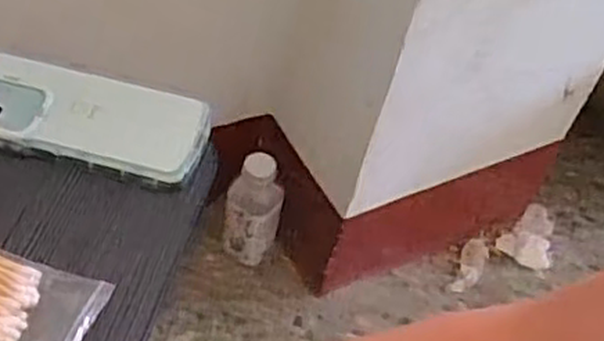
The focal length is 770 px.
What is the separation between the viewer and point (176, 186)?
18.76 inches

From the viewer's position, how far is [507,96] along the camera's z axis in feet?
2.886

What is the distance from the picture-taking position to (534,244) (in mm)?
1121

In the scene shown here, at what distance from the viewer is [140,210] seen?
0.474m

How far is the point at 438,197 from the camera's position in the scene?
98.6 cm

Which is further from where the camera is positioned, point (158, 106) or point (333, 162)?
point (333, 162)

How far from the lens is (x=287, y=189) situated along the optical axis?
0.952 meters

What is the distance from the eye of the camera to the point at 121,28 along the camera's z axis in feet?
2.467

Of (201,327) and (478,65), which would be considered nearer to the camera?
(478,65)

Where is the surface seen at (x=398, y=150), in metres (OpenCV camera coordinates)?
(0.107, -0.023, 0.881)

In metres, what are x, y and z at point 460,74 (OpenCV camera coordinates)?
(0.164, -0.100, 0.821)

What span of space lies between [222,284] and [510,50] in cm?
45.3

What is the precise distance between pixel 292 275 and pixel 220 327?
11.8 cm

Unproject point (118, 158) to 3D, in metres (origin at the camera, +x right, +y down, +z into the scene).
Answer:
(-0.115, -0.007, 0.475)

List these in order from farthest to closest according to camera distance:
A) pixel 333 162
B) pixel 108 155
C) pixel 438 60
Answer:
pixel 333 162, pixel 438 60, pixel 108 155

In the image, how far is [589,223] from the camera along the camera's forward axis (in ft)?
3.838

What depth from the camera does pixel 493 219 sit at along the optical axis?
1.102m

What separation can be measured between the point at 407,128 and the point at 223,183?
248 millimetres

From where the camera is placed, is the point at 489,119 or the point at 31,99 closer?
the point at 31,99

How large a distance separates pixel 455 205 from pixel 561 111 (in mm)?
174

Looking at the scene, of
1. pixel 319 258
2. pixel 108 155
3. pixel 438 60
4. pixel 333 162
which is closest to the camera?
pixel 108 155

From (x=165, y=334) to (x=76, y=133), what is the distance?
521 millimetres

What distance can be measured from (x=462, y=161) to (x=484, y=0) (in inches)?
10.24
